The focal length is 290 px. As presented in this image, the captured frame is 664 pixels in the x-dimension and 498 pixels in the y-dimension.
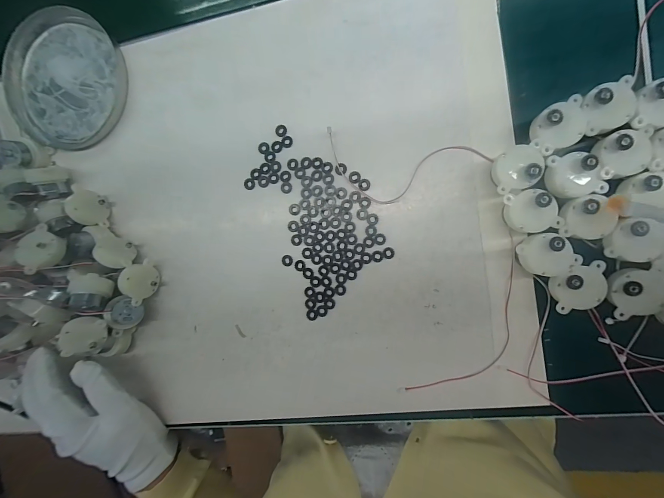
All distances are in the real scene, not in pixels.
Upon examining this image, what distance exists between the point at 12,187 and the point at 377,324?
0.376m

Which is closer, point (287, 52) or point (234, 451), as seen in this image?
point (287, 52)

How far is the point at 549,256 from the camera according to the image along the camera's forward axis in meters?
0.213

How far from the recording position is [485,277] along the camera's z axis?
24.5 centimetres

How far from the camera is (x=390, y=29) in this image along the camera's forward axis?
0.247m

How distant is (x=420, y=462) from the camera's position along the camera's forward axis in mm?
232

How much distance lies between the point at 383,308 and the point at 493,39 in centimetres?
24.1

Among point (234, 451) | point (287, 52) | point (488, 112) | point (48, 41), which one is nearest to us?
point (488, 112)

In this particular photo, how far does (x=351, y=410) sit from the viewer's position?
10.34 inches

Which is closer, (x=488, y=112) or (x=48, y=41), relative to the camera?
(x=488, y=112)

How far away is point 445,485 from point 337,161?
26.8 centimetres

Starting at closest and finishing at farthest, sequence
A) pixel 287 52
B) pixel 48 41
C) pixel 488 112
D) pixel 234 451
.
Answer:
pixel 488 112
pixel 287 52
pixel 48 41
pixel 234 451

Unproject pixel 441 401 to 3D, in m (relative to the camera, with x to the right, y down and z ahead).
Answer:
(0.096, 0.133, 0.252)

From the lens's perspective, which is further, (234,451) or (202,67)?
(234,451)

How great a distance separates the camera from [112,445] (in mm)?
258

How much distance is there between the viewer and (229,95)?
0.898 feet

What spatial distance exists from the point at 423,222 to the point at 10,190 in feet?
1.305

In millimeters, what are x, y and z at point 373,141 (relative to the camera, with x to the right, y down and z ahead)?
(37, -94, 252)

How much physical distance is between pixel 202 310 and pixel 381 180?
210 mm

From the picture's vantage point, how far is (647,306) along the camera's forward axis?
0.205 metres

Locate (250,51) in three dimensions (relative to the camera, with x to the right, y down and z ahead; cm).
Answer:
(-7.7, -18.5, 27.0)

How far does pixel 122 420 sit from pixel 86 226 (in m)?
0.184

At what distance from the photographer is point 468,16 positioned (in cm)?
23.6
